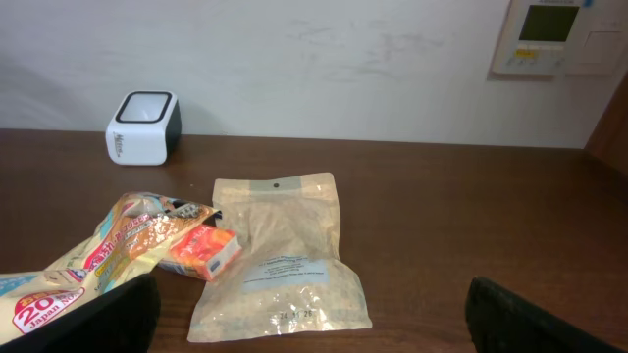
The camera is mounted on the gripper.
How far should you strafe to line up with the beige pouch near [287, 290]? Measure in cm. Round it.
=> 2 cm to the left
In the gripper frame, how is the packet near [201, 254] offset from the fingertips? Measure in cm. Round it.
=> 10 cm to the left; 12 cm down; 17 cm forward
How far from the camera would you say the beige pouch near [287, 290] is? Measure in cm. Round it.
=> 26 cm
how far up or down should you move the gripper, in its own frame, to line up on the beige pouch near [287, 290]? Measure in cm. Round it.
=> 13 cm down
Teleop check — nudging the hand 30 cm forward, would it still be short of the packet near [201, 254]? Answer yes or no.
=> no
